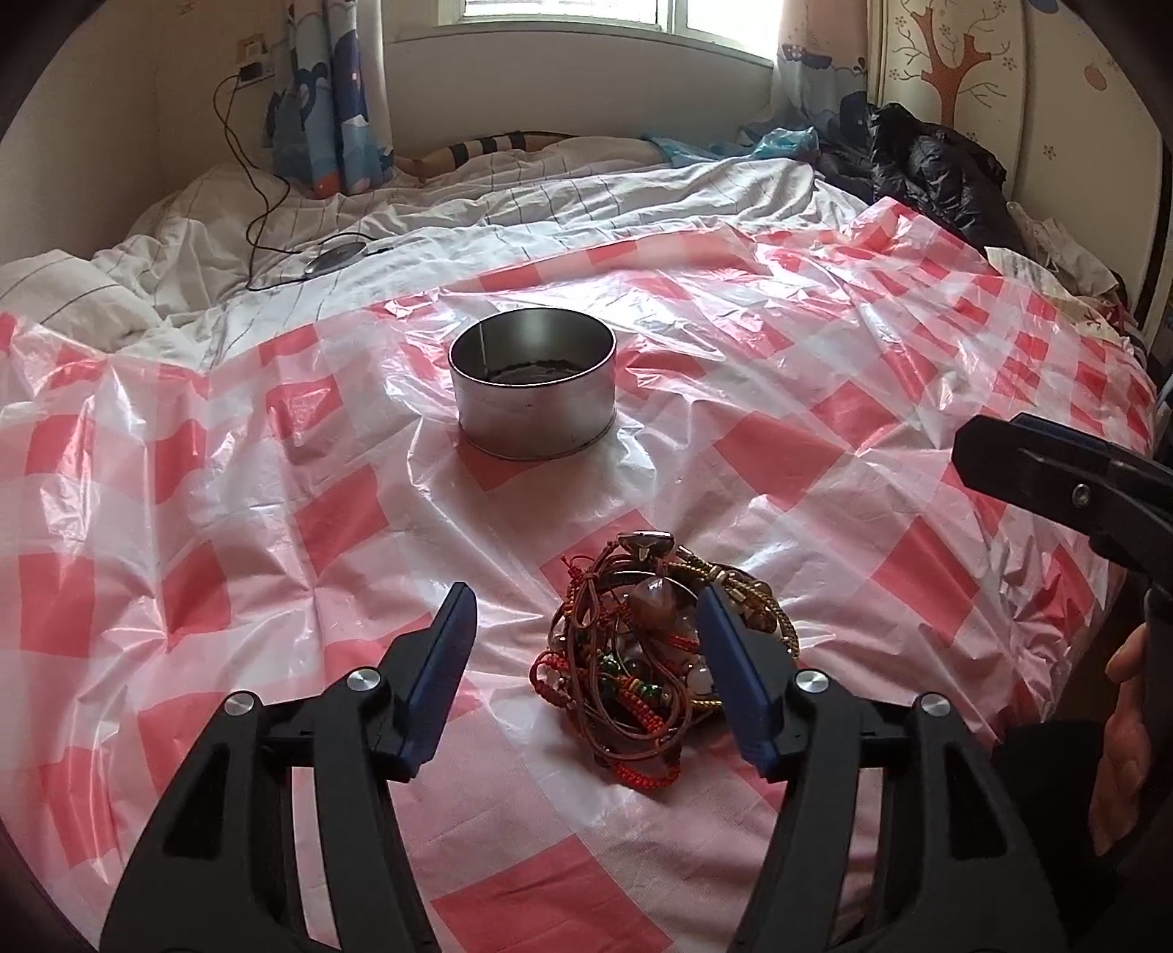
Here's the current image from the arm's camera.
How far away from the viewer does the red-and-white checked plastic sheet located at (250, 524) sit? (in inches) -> 8.0 in
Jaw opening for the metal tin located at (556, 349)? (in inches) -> 3.5 in
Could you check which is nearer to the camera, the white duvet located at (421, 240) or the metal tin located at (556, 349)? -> The metal tin
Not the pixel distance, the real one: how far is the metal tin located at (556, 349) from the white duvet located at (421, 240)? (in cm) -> 40.6 cm
